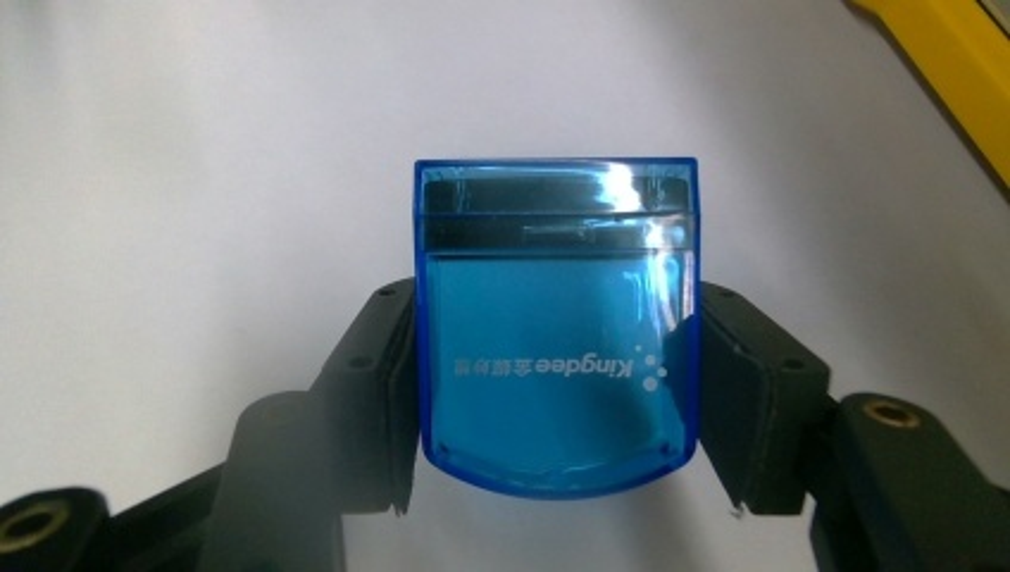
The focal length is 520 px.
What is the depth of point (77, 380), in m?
0.156
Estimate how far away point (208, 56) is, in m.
0.193
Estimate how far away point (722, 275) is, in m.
0.150
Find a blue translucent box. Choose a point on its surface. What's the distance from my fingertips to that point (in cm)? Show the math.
Where the fingertips would meet: at (545, 315), depth ≈ 11.2 cm
Blue translucent box: at (556, 241), depth ≈ 7.7 cm
Ahead = object depth − fingertip depth = 7.7 − 11.2 = -3.5 cm
Right of the fingertips ≈ -0.1 cm
Down from the fingertips ≈ -1.3 cm
Distance = √(ahead² + right² + down²) = √((-3.5)² + (-0.1)² + (-1.3)²) = 3.7 cm
